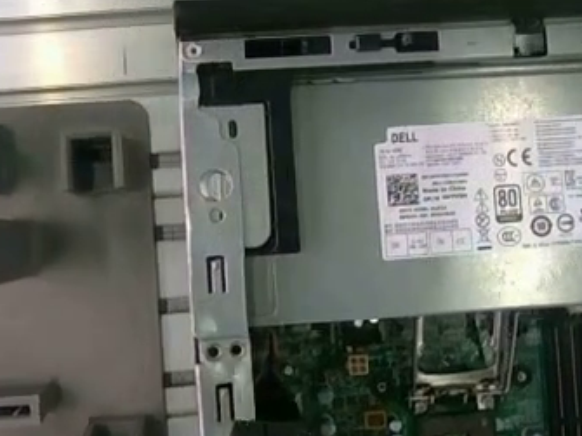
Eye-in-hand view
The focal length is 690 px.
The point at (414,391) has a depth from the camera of 36.6 centimeters.
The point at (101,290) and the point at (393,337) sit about 15.6 centimeters from each other.
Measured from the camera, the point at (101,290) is 36.3 centimeters away.
